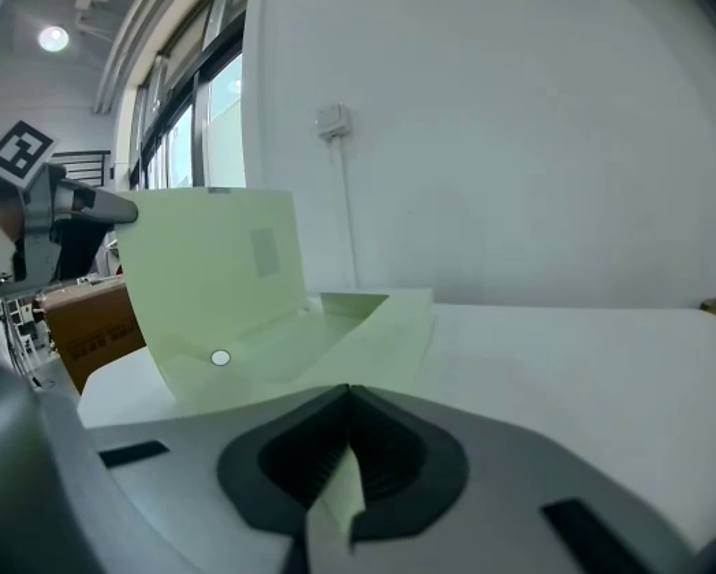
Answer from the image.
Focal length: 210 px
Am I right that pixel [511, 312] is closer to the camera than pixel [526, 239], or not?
yes
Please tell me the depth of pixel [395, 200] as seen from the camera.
479 millimetres
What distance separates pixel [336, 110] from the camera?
441 millimetres
